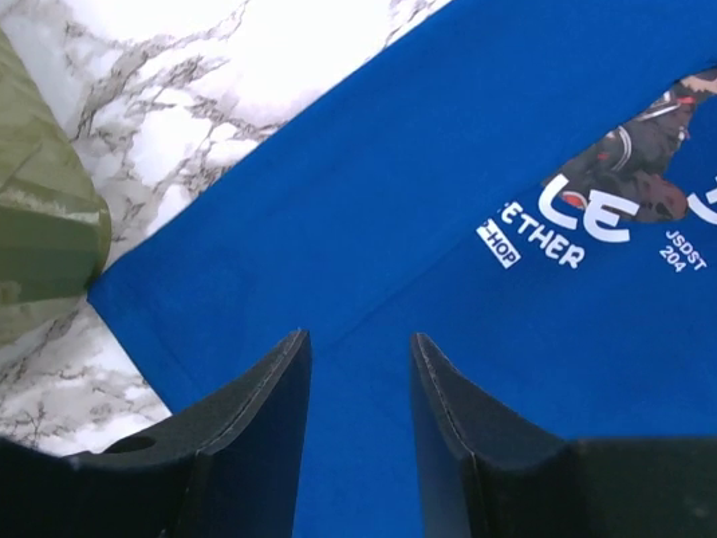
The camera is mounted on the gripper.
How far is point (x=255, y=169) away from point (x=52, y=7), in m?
About 0.171 metres.
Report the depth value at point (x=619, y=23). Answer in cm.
About 32.1 centimetres.
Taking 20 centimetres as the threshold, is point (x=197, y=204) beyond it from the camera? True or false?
True.
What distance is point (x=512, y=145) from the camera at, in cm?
About 32.5 centimetres.
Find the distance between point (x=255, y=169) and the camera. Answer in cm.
About 33.6 centimetres.
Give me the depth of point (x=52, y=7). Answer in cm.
About 34.7 centimetres.
